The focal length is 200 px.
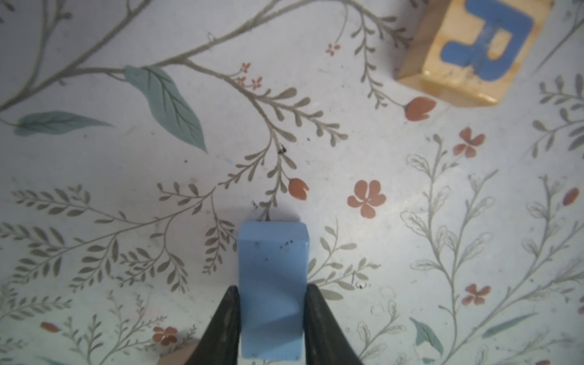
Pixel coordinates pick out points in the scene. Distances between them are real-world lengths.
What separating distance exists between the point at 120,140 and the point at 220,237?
5.8 centimetres

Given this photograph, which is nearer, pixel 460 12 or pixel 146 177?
pixel 460 12

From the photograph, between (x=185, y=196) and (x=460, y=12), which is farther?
(x=185, y=196)

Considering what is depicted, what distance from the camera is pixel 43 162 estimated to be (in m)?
0.09

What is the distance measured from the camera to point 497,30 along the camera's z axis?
64 mm

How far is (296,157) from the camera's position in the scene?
88mm

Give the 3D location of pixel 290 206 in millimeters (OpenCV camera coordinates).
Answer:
(7, 11, 94)

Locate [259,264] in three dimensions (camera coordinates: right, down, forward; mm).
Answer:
(-6, 31, 82)

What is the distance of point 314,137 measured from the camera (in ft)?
0.28

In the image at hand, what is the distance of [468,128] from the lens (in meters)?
0.08

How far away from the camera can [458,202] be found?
0.09 metres

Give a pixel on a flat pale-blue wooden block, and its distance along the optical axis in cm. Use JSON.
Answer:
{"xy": [272, 252], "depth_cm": 8.1}

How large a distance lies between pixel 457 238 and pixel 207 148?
0.12 m

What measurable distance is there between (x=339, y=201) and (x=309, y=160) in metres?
0.02

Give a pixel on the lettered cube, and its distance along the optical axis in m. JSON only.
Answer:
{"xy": [467, 53], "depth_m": 0.065}

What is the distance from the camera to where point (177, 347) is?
0.384ft

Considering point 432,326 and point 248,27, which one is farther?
point 432,326

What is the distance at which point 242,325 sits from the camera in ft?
0.29

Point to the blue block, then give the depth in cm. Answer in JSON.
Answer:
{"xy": [272, 284], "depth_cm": 8.4}

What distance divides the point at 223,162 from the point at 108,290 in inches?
3.58
